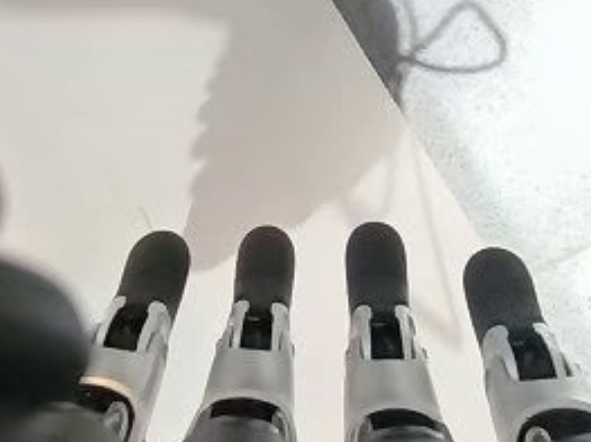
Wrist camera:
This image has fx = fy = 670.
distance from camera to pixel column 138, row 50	21.5 centimeters
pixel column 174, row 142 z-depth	20.5 centimeters
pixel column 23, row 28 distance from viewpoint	17.0 centimeters
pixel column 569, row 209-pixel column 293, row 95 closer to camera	pixel column 293, row 95
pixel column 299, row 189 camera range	26.7 centimeters
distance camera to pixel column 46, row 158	15.3 centimeters
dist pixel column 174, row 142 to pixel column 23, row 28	5.3 centimeters
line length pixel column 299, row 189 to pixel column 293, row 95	6.9 centimeters
